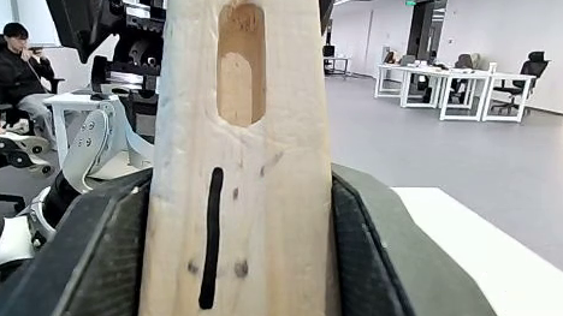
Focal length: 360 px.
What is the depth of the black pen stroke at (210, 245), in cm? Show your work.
Actual size ≈ 2.9 cm
Opposite edges: (205, 309), (218, 167)
Size in the image = √((218 - 205)² + (309 - 167)²) = 143 px
Distance from the camera = focal length × actual size / size in the image = 360 × 2.9 / 143 = 7.3 cm
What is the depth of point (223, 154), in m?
0.08
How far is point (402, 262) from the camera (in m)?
0.06
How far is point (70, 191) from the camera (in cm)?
28.3
